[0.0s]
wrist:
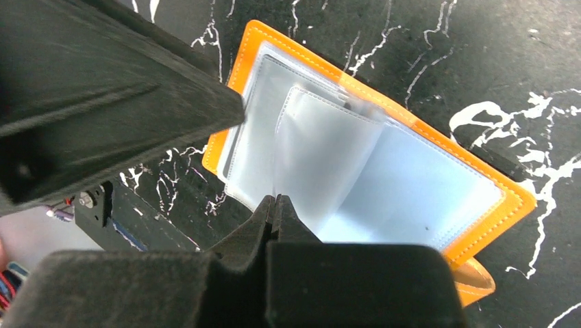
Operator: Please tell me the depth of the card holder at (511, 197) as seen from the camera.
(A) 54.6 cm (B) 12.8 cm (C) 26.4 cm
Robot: B
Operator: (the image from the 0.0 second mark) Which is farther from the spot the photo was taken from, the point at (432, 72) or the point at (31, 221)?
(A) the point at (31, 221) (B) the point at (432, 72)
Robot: A
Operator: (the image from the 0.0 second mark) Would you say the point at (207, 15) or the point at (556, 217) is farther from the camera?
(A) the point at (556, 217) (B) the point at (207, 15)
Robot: B
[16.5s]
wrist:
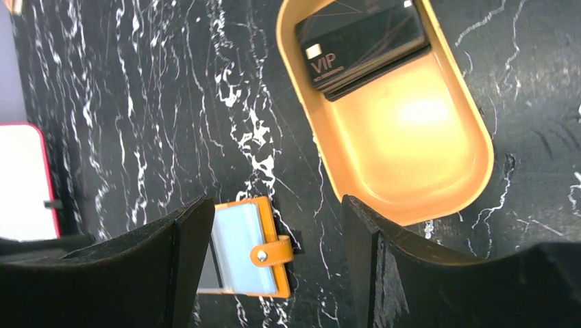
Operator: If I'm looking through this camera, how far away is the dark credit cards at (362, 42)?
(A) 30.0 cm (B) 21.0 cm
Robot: B
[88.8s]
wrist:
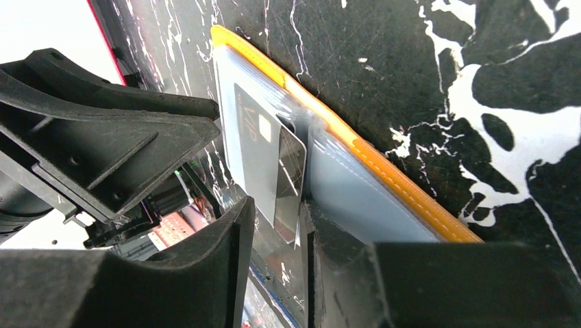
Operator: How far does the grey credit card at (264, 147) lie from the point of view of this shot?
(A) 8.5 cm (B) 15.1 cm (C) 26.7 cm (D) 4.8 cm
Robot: B
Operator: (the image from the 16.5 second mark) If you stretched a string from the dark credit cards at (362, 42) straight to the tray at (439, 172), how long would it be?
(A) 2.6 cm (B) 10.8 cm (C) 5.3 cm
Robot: B
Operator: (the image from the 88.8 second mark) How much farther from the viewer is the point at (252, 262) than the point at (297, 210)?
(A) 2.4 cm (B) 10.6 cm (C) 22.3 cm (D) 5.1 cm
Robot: C
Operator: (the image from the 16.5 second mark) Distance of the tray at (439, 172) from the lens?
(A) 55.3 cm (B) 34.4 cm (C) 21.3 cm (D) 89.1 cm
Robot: C
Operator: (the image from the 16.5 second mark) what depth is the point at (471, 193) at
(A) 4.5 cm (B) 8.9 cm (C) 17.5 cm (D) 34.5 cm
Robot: C
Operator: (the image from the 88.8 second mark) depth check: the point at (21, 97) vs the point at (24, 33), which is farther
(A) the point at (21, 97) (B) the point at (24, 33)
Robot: B
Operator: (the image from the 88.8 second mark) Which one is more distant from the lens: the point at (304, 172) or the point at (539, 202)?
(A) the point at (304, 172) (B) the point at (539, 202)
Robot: A
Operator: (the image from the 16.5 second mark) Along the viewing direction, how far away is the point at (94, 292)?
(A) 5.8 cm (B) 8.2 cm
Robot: A
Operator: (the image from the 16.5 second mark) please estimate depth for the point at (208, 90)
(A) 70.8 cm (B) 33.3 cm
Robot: B
